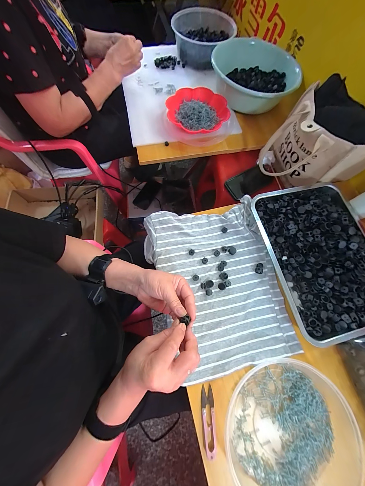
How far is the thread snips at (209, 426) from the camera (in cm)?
32.5
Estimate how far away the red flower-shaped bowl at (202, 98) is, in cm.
60.2
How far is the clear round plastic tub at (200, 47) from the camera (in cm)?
68.9
